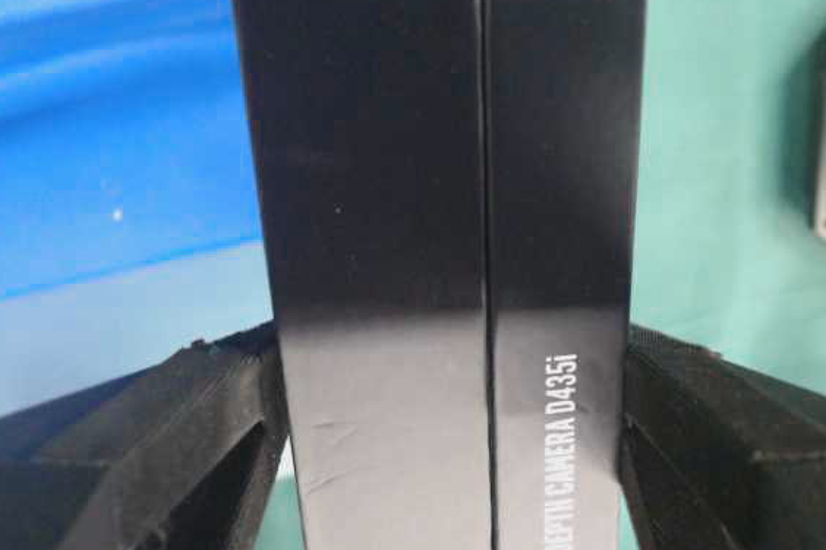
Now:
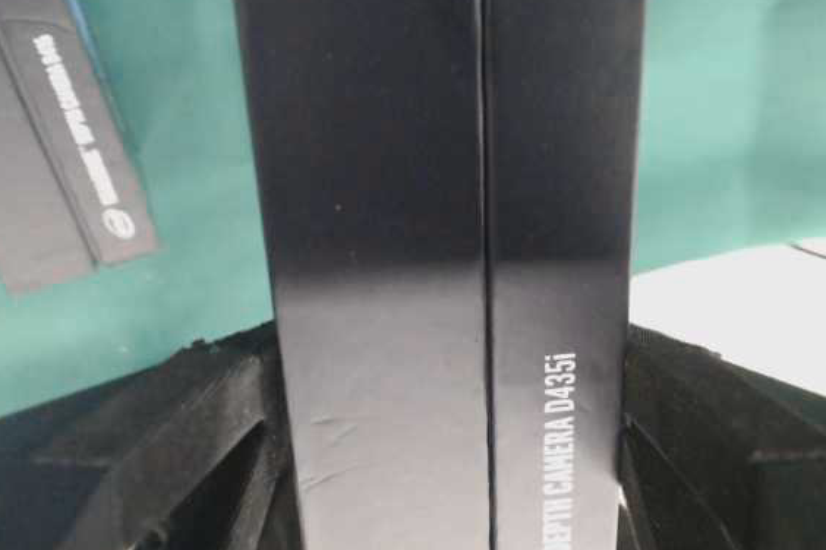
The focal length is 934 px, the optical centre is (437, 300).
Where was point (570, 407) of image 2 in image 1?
moved
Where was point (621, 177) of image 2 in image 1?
moved
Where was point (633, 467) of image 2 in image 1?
on the gripper
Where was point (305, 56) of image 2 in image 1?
moved
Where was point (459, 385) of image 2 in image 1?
moved
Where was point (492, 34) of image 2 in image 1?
moved
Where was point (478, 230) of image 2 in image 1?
moved
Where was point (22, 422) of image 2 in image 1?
on the gripper
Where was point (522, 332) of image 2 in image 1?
moved
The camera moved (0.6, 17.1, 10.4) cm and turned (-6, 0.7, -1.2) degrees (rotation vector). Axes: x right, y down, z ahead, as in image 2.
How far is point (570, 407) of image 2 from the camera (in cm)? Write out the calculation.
Match in image 1: it moved, so can't triangulate
Depth by eye ≈ 13.9 cm
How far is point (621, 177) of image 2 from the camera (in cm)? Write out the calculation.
Match in image 1: it moved, so can't triangulate
Depth by eye ≈ 12.6 cm
